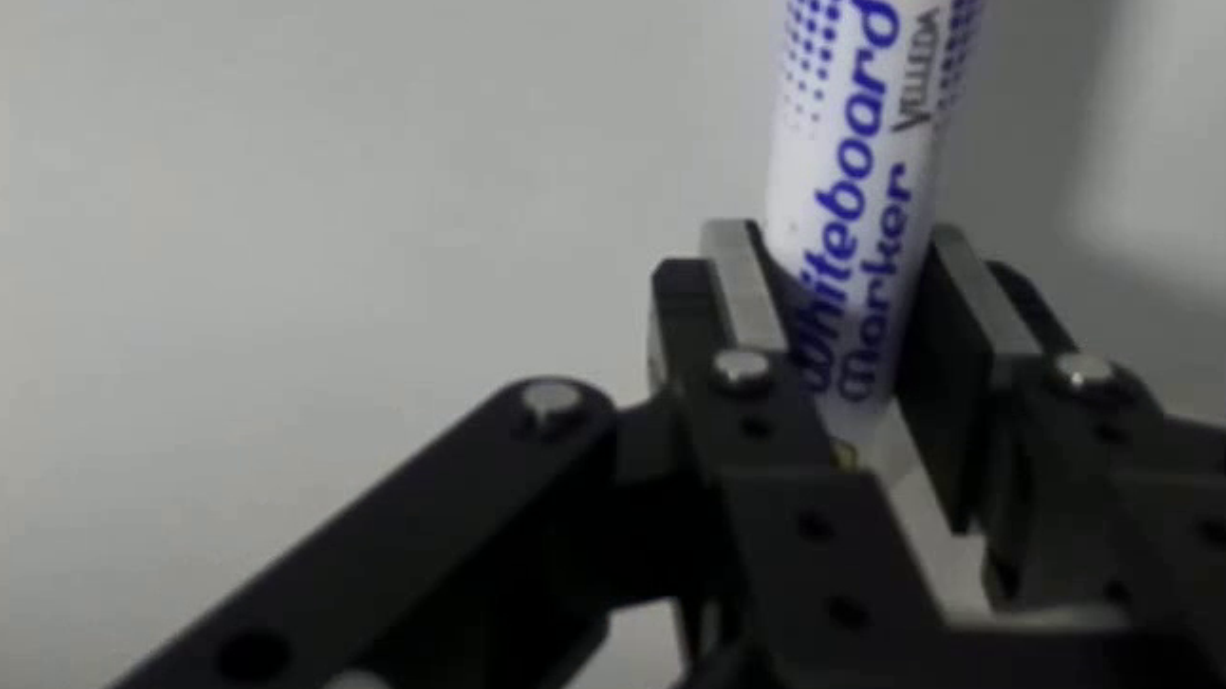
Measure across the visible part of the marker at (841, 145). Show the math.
True size ≈ 1.8 cm
Opposite edges: (771, 135), (937, 159)
Size in the image = √((937 − 771)² + (159 − 135)²) = 168 px
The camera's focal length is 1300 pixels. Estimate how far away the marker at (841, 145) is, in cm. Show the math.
Depth = focal length × true size / size in the image = 1300 × 1.8 / 168 = 13.9 cm
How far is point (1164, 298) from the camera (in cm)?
19.3
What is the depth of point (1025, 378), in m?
0.131
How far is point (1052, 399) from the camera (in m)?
0.126
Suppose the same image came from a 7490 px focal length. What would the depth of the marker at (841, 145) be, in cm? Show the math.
Depth = focal length × true size / size in the image = 7490 × 1.8 / 168 = 80.2 cm
